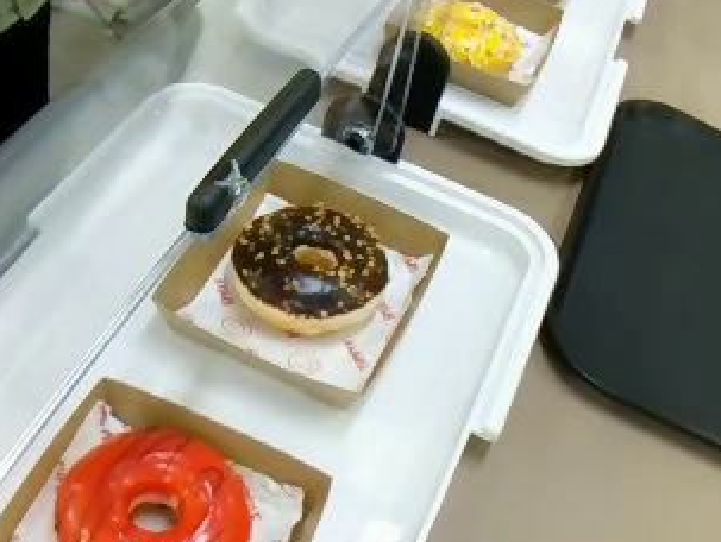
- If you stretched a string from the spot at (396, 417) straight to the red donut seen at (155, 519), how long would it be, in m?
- approx 0.15 m
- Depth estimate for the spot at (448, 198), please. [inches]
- Somewhere near 23 in.
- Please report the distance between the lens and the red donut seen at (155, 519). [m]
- Roughly 0.40 m from the viewpoint.
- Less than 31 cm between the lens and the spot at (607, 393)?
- no
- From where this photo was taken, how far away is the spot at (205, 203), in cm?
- Around 29 cm.
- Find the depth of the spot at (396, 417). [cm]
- 48 cm from the camera.
